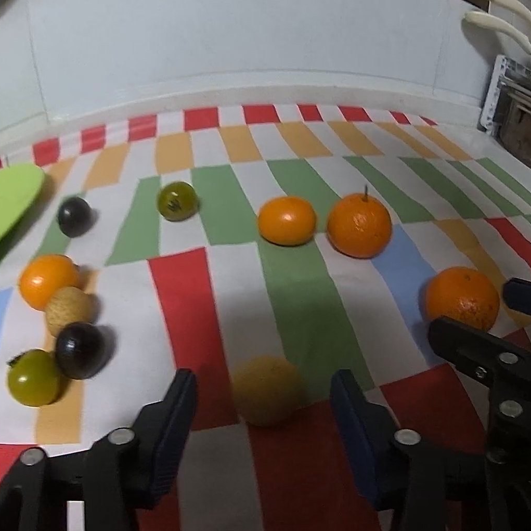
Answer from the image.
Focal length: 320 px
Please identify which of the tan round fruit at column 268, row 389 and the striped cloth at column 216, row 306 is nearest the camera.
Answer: The tan round fruit
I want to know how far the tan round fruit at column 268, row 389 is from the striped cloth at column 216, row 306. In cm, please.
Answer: 6.3 cm
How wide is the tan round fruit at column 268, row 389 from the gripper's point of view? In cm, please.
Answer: 2.8 cm
